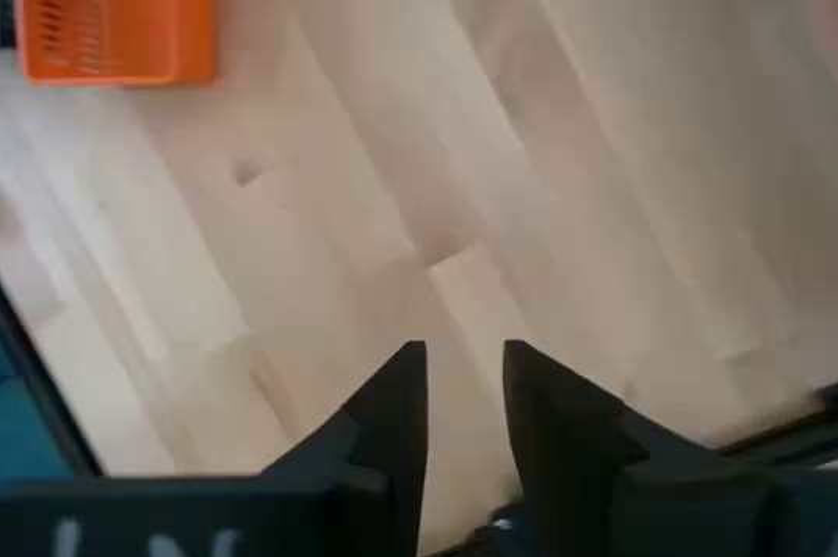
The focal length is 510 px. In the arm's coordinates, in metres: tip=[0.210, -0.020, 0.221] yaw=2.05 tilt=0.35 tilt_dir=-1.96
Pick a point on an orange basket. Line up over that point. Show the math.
Orange basket: pixel (91, 41)
Spot straight below the gripper: (522, 279)
Error right in the picture ≈ -0.311 m
Error up in the picture ≈ 0.169 m
Picture right, in the arm's axes = (cos(yaw), sin(yaw)) = (cos(2.05), sin(2.05)) = (-0.461, 0.887)
Picture up, in the arm's axes = (-sin(yaw), cos(yaw)) = (-0.887, -0.461)
Move = error right × picture right + error up × picture up = -0.311 × (-0.461, 0.887) + 0.169 × (-0.887, -0.461) = (-0.007, -0.354) m
New position = tip + move = (0.210, -0.020) + (-0.007, -0.354) = (0.203, -0.374) m
Distance to move = √((-0.007)² + (-0.354)²) = 0.354 m
Lined up already (within 0.02 m)? 0.354 ≥ 0.02, so no
